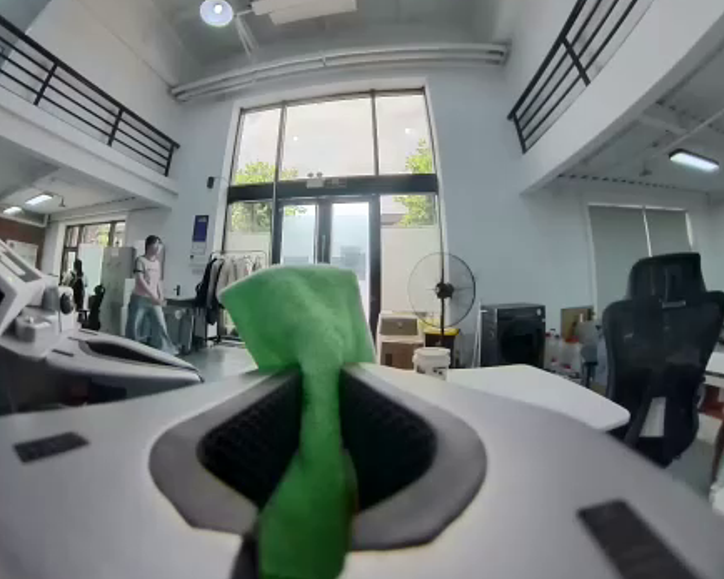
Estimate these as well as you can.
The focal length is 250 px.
- Find the distance between pixel column 434, row 209 and the camera. In metres, please. Number only.
= 3.69
- Depth estimate for pixel column 117, row 55, please. In metres, please. Number only.
= 1.72
- Pixel column 454, row 307: less than 6.4 m from camera?
= yes
- Guess how far pixel column 109, row 161 is from the lens. In metres, please. Number only.
= 2.13
- How far does pixel column 312, row 444 lie from the point of view of this shot in metres? Number only.
= 0.11
- What is the distance between the camera and pixel column 251, row 332 in metres? Number only.
= 0.12
- Checking: how far is pixel column 302, row 90 from my camera right now in metres? Number only.
= 3.50
- How much is the distance from pixel column 312, row 444 to pixel column 434, row 209 in metres? Number only.
= 3.97
